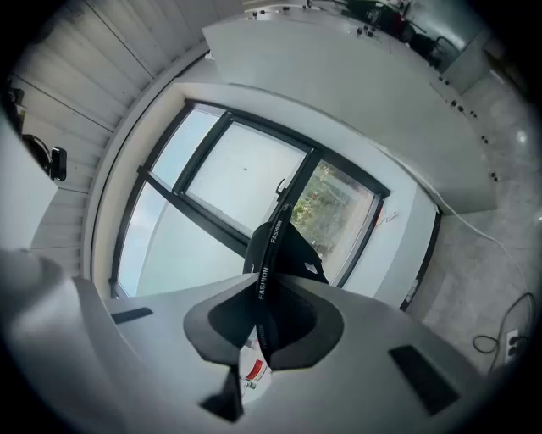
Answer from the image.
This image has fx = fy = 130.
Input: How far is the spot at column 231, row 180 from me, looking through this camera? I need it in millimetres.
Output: Close to 969 millimetres.
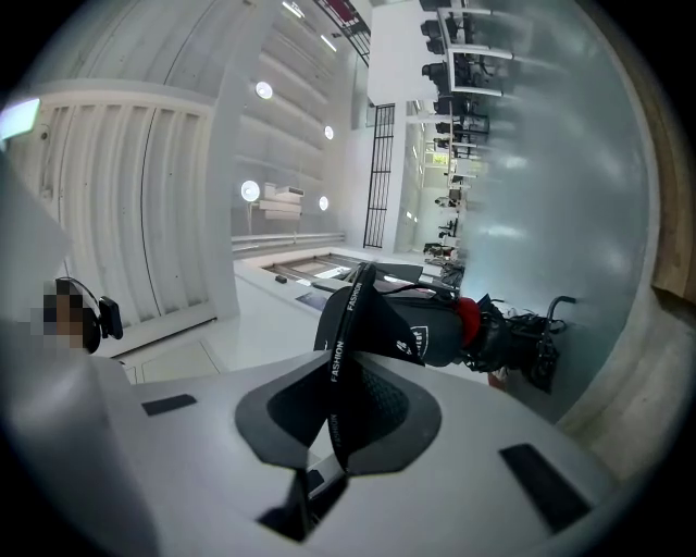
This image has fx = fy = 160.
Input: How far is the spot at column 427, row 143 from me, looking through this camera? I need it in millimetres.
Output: Close to 5120 millimetres.
